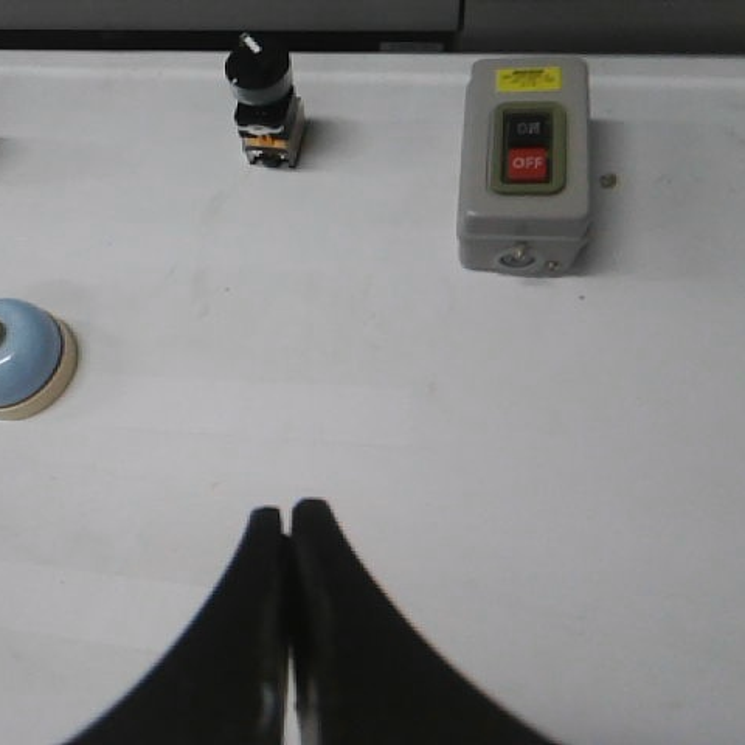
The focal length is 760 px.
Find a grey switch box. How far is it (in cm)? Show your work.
Position in the image: (525, 218)
Opposite edges: (523, 59), (523, 273)
Size in the image = 273 − 59 = 214 px
True size ≈ 10.8 cm
Depth = focal length × true size / size in the image = 760 × 10.8 / 214 = 38.4 cm
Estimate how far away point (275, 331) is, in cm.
40.1
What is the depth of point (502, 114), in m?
0.374
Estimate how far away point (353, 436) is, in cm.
37.0
